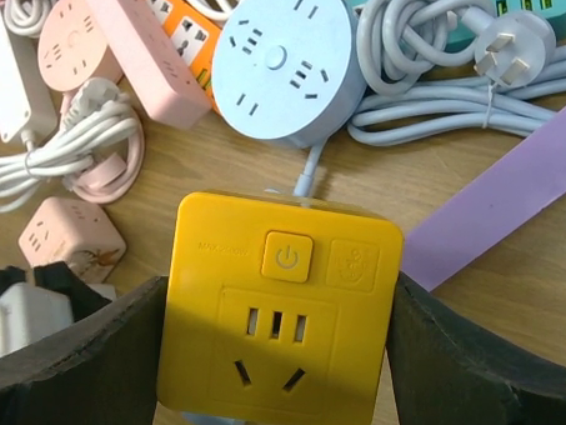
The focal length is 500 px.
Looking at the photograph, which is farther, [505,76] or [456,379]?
[505,76]

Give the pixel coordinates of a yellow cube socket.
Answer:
(283, 310)

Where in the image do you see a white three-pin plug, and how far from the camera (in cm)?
(507, 48), 24.8 cm

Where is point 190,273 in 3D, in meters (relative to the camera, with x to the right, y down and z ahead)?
(-0.024, 0.016, 0.127)

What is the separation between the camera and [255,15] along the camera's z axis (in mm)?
308

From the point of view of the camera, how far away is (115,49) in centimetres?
35.9

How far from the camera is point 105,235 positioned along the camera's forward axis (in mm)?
414

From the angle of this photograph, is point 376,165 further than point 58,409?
Yes

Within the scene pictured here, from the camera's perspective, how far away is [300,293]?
0.413ft

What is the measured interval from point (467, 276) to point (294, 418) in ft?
0.64

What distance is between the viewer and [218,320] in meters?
0.13

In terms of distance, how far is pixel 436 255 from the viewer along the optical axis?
246 mm

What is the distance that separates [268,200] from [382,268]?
0.114 feet

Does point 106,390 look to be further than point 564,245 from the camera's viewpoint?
No

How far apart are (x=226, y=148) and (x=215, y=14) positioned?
0.10m

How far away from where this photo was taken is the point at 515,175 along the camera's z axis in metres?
0.23

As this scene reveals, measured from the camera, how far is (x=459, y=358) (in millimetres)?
82

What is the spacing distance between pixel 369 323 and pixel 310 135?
184mm

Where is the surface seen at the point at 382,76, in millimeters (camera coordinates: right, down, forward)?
(57, -76, 278)
